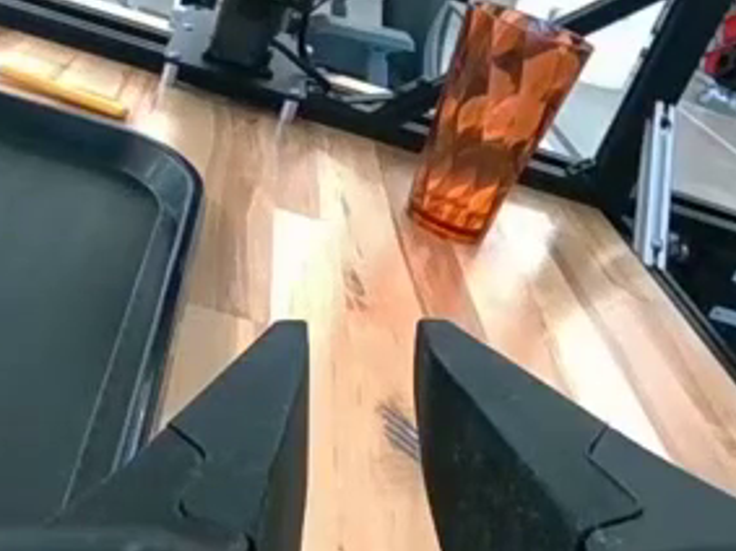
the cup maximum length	16 centimeters
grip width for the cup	7 centimeters
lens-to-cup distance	57 centimeters
